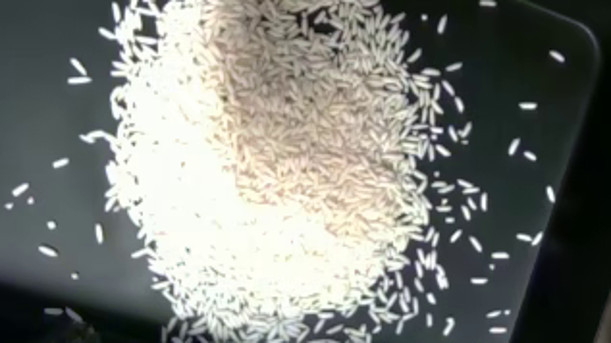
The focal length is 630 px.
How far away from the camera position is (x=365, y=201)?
9.29 inches

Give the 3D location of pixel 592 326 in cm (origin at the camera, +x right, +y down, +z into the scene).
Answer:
(10.1, 5.5, 21.2)

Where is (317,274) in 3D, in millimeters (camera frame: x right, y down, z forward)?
(5, 38, 238)

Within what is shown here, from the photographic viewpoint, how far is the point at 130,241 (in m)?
0.234

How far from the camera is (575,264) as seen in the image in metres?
0.228

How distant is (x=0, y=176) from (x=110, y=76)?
5.0cm

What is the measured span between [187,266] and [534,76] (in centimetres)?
15.0

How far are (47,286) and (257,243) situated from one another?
73mm

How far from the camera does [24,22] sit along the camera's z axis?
225 mm

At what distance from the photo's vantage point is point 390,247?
0.239 metres

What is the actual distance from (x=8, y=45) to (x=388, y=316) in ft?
0.546

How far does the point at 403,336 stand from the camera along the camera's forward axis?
24.3 centimetres

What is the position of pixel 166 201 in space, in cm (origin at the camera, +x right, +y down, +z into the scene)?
(-4.8, 1.0, 23.3)

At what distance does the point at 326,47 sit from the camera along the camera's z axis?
23.0cm

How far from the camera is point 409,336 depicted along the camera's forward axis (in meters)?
0.243

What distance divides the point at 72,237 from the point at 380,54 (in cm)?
12.8

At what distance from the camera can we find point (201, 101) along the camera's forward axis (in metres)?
0.229

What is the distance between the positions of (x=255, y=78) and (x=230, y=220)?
0.052 metres
